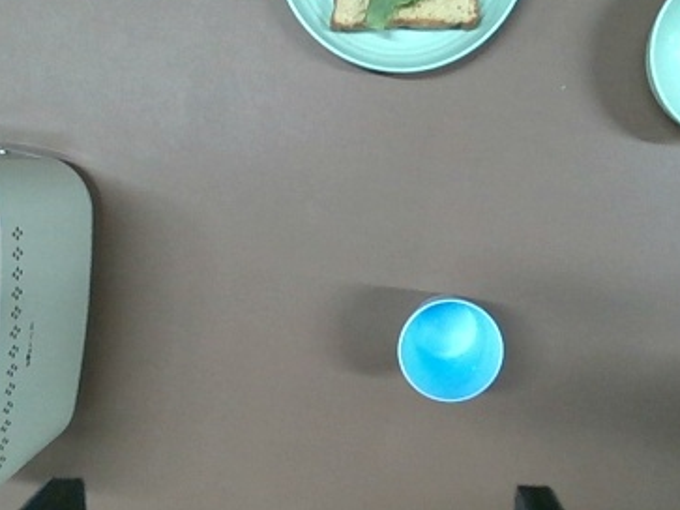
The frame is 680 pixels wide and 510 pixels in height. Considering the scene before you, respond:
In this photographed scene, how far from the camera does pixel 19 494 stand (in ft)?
2.149

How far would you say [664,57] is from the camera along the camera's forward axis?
56.2 cm

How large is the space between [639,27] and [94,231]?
0.483 m

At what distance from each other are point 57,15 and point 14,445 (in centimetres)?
34.6

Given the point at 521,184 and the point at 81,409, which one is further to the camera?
the point at 81,409

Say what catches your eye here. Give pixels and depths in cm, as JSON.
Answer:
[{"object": "cup", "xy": [448, 347], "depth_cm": 60.0}]

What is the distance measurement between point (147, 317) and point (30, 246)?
152 millimetres

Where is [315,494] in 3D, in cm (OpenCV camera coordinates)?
(-2.1, 21.0, 64.1)

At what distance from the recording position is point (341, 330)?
0.622 m

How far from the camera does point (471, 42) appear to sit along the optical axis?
57.0 centimetres

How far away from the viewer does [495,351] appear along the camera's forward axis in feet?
1.809

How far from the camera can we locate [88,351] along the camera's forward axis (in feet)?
2.085

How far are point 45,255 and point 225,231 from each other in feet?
0.494

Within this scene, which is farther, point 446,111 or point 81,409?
point 81,409

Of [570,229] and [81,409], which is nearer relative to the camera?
[570,229]

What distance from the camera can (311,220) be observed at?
0.612 metres

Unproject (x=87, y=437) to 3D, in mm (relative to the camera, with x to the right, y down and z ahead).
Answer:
(-224, 162, 646)

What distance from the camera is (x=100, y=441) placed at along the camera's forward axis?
0.645 metres
